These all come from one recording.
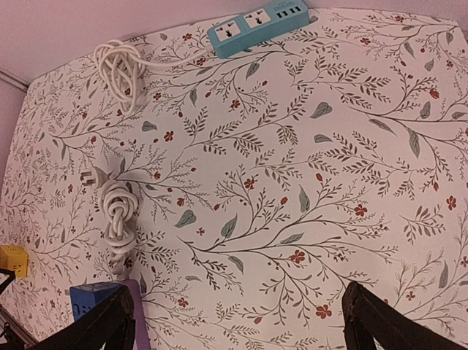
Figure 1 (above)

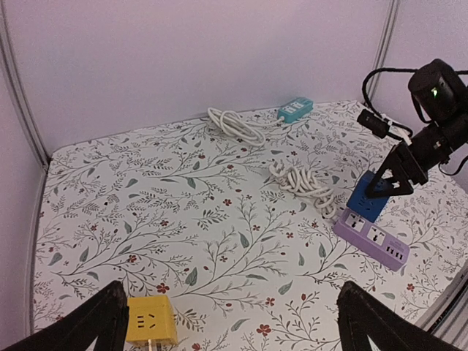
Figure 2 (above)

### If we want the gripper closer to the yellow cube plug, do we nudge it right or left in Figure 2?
left

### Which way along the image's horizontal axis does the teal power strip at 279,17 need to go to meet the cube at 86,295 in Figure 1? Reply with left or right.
left

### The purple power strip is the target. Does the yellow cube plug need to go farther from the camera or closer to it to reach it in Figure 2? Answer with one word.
farther

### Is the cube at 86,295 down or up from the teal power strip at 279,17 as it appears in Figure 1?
down

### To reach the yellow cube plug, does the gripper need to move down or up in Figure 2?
down

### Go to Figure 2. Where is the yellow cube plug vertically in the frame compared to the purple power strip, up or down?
down

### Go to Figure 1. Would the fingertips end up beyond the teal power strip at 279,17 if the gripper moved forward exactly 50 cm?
yes

